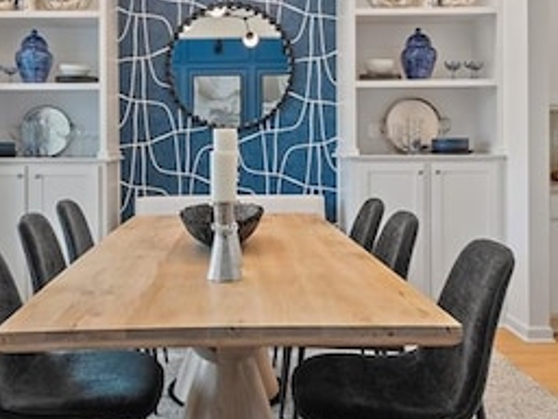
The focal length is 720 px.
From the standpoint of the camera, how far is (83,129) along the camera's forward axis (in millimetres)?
4805

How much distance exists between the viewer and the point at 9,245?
444 centimetres

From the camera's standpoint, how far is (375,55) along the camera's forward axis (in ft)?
16.4

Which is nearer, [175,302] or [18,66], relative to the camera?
[175,302]

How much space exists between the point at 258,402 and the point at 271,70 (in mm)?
3276

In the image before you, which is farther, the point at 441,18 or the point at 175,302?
the point at 441,18

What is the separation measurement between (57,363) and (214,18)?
129 inches

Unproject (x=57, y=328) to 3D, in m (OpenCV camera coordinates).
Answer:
(-0.46, 0.25, 1.50)

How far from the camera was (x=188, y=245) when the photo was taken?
8.56 feet

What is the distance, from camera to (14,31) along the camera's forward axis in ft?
15.5

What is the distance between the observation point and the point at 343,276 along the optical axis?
2.04m

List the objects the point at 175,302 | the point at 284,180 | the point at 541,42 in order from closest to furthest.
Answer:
the point at 175,302
the point at 541,42
the point at 284,180

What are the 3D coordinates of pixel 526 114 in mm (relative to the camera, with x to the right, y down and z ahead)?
(1432, -566, 4273)

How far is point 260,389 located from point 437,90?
3484mm

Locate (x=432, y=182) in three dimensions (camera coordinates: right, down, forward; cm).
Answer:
(95, -18, 458)

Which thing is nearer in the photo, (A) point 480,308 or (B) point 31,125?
(A) point 480,308

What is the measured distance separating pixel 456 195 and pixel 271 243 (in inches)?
87.8

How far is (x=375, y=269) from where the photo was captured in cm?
217

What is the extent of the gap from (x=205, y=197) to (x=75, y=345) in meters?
3.51

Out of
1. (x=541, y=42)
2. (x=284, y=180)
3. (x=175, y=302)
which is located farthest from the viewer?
(x=284, y=180)

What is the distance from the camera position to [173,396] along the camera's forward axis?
3164mm

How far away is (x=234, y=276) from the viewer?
6.45 ft

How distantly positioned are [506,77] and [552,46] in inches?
14.0
